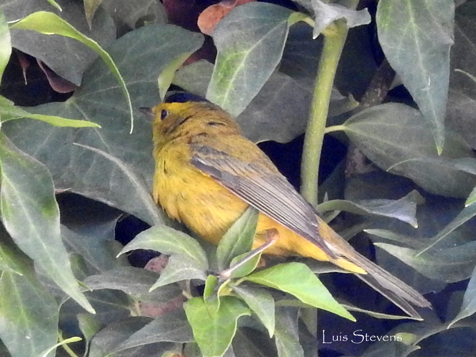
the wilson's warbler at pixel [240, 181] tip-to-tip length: 4.5 inches
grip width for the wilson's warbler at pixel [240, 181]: 1.3 inches
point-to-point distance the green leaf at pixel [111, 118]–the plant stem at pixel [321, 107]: 2.5 inches
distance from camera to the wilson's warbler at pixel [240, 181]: 12.6 inches
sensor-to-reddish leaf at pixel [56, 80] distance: 11.7 inches
